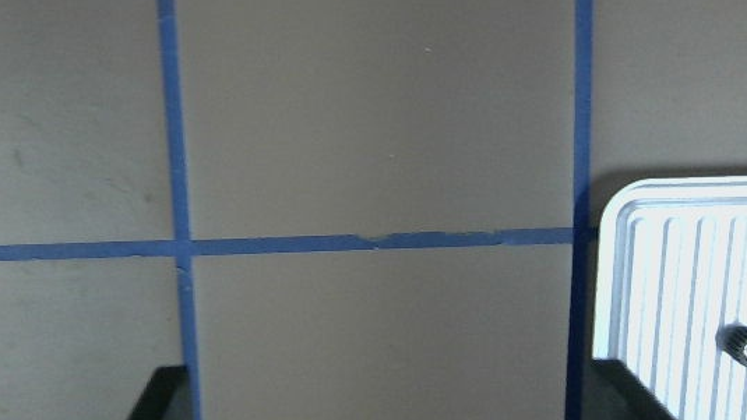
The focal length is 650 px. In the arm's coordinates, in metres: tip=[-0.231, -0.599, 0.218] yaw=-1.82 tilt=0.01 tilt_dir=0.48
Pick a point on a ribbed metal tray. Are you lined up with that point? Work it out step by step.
Ribbed metal tray: pixel (689, 251)
Spot straight below the gripper: (359, 199)
Error right in the image: about 0.200 m
Error up in the image: about -0.037 m
Image right, in the arm's axes = (cos(yaw), sin(yaw)) = (cos(-1.82), sin(-1.82)) = (-0.247, -0.969)
Image up, in the arm's axes = (-sin(yaw), cos(yaw)) = (0.969, -0.247)
Move = error right * image right + error up * image up = 0.200 * (-0.247, -0.969) + (-0.037) * (0.969, -0.247) = (-0.085, -0.185) m
New position = tip + move = (-0.231, -0.599) + (-0.085, -0.185) = (-0.316, -0.784) m
Distance to move = sqrt((-0.085)^2 + (-0.185)^2) = 0.204 m
Lined up (within 0.02 m)? 0.204 >= 0.02, so no
